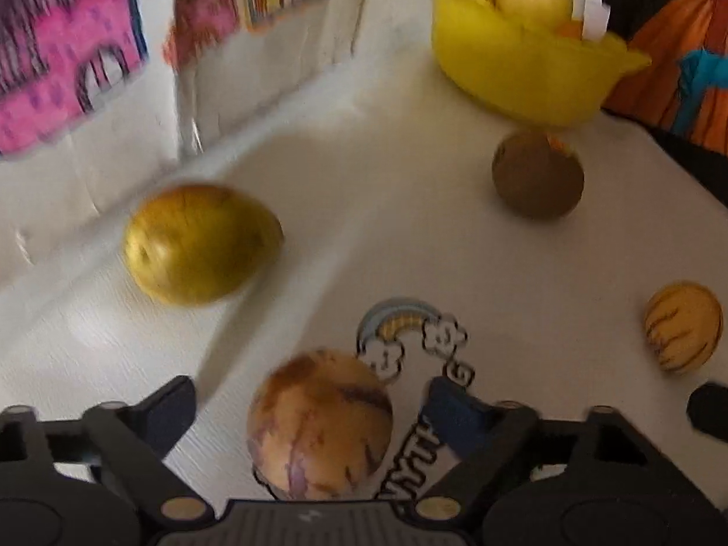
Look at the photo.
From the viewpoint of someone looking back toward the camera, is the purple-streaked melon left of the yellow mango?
Yes
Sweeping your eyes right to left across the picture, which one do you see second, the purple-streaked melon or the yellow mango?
The yellow mango
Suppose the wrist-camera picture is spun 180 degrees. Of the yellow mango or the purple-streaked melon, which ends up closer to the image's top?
The purple-streaked melon
